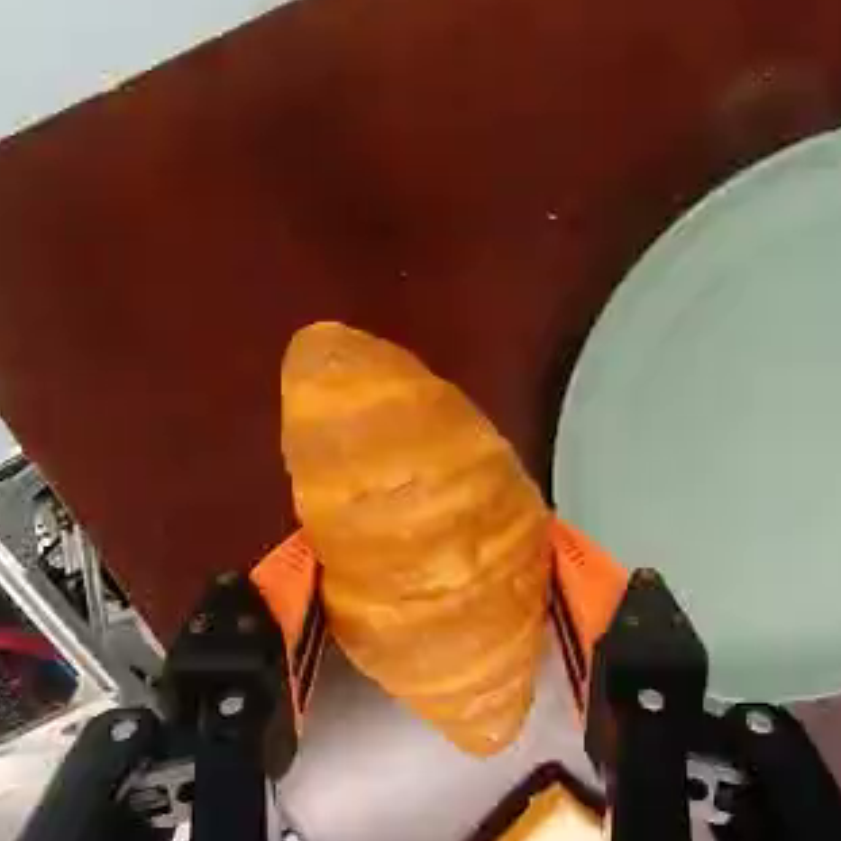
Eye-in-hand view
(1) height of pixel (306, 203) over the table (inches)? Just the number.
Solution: 0.0
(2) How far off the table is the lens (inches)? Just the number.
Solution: 10.2
